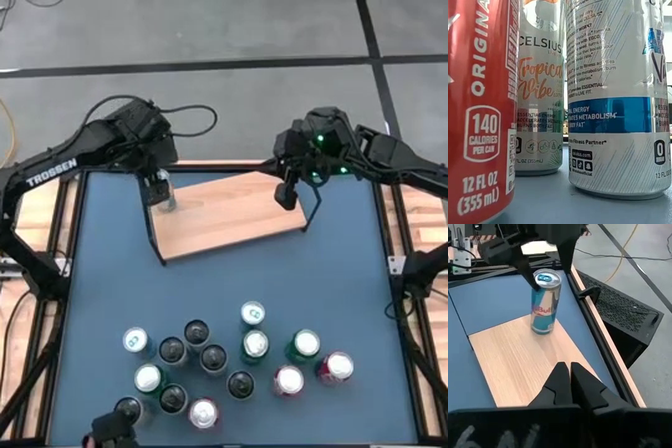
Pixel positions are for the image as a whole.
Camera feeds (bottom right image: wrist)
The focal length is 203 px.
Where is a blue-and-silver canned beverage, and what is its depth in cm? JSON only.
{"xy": [545, 302], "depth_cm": 35.8}
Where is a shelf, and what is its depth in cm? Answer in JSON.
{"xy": [524, 361], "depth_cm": 40.5}
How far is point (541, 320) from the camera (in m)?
0.39
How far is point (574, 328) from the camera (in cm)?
52.2
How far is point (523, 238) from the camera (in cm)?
27.9
